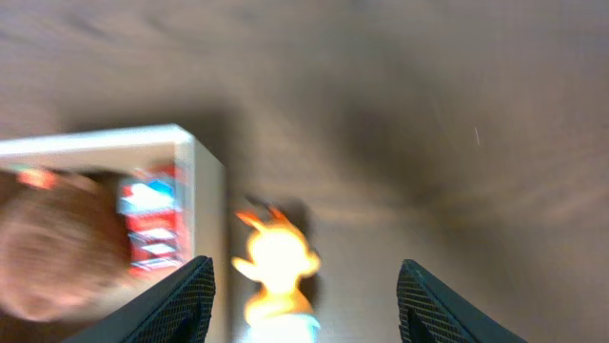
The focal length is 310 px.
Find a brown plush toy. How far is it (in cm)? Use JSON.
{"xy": [64, 241], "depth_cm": 22.3}
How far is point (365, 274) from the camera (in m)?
0.289
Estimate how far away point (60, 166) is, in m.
0.268
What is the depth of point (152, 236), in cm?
23.4
